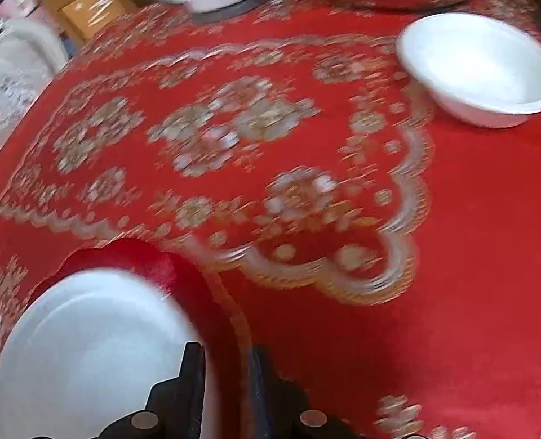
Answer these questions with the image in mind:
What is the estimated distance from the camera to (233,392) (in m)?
0.135

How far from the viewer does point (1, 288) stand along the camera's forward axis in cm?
31.0

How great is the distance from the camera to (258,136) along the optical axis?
28.8 centimetres

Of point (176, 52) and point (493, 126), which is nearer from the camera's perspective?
point (493, 126)

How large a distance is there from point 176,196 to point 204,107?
11.0 centimetres

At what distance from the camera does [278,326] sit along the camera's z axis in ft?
0.652

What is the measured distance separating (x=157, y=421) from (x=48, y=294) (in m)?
0.141

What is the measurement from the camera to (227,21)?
444mm

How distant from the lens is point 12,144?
0.528m

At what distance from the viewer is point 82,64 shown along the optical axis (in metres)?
0.593

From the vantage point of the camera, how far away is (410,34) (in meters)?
0.238

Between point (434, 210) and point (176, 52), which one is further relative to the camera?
point (176, 52)

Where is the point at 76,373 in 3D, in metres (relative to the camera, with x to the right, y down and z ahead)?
(-0.107, 0.086, 0.158)

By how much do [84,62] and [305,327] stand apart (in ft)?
2.278

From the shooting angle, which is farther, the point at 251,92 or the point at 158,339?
the point at 251,92

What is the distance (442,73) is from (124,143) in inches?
12.79

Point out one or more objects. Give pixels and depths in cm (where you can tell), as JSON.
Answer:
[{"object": "white plate", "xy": [92, 354], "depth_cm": 16.4}, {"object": "red plate", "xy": [177, 270]}, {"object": "white bowl", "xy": [481, 67], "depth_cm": 24.4}]

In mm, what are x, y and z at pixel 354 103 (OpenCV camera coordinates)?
(72, -98, 276)
